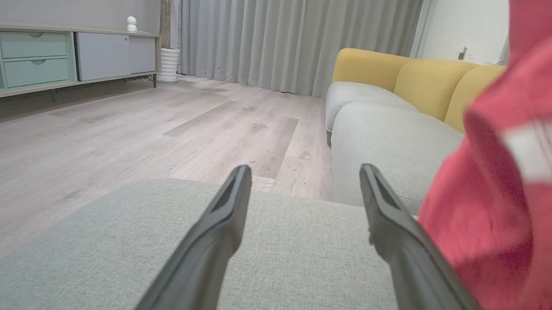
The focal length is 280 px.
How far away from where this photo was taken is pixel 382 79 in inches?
102.29

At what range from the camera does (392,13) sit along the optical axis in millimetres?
3191

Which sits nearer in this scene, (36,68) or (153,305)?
(153,305)

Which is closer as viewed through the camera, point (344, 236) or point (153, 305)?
point (153, 305)

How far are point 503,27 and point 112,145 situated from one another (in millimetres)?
2316

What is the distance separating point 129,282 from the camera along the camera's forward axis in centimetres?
26.3

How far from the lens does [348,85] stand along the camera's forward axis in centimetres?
222.2

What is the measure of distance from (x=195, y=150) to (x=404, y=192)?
3.812 ft

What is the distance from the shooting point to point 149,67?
8.720 ft

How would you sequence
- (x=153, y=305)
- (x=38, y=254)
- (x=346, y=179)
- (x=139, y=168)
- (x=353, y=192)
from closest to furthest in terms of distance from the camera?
(x=153, y=305) → (x=38, y=254) → (x=353, y=192) → (x=346, y=179) → (x=139, y=168)

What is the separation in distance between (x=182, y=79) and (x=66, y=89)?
1.344 m

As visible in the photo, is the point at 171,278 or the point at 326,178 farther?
the point at 326,178

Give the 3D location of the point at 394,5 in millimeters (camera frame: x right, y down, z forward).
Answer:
(1409, -1794, 3162)

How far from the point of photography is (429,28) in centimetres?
278.9

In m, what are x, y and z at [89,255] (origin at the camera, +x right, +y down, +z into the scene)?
(-0.188, 0.102, 0.295)

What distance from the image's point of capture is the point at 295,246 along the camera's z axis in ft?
1.054

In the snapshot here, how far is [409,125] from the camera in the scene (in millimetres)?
1082

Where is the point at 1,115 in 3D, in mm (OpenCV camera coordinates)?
(-1539, -220, 1633)

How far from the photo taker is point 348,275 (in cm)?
28.2

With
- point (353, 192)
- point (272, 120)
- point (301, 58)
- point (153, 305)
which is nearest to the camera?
point (153, 305)

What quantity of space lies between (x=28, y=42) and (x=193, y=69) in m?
2.283

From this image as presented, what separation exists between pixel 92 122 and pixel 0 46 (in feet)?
1.757

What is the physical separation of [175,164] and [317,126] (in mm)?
1274
